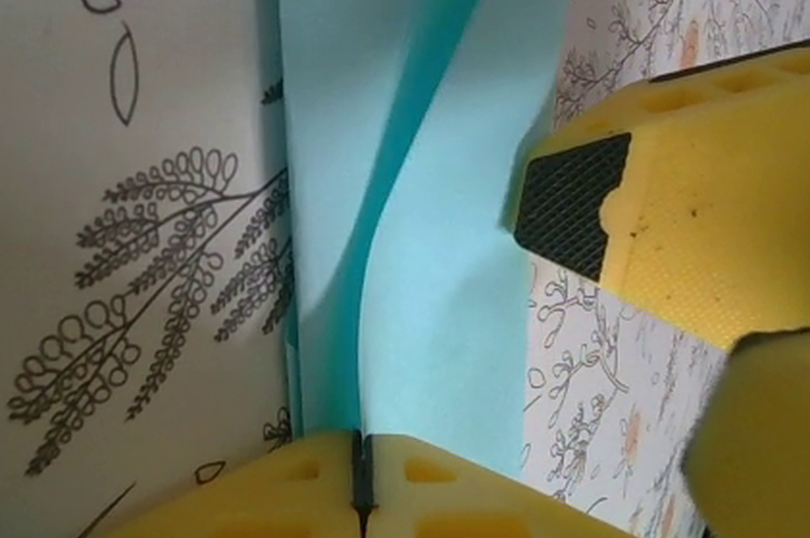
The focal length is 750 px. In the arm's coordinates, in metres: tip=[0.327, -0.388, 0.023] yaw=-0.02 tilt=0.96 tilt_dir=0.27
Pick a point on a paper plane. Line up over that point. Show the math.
Paper plane: pixel (389, 102)
Going straight down, the gripper lands at: (319, 454)
Gap right in the image ~ 0.009 m
Gap up in the image ~ 0.045 m
Image right, in the arm's axes = (cos(yaw), sin(yaw)) = (cos(-0.02), sin(-0.02)) = (1.000, -0.020)
Image up, in the arm's axes = (-sin(yaw), cos(yaw)) = (0.020, 1.000)
Move = gap right * image right + gap up * image up = 0.009 * (1.000, -0.020) + 0.045 * (0.020, 1.000) = (0.010, 0.045) m
Goal = tip + move = (0.327, -0.388) + (0.010, 0.045) = (0.337, -0.343) m
Distance to move = sqrt(0.010**2 + 0.045**2) = 0.046 m
Lined up before moving (within 0.02 m)? 0.046 >= 0.02, so no
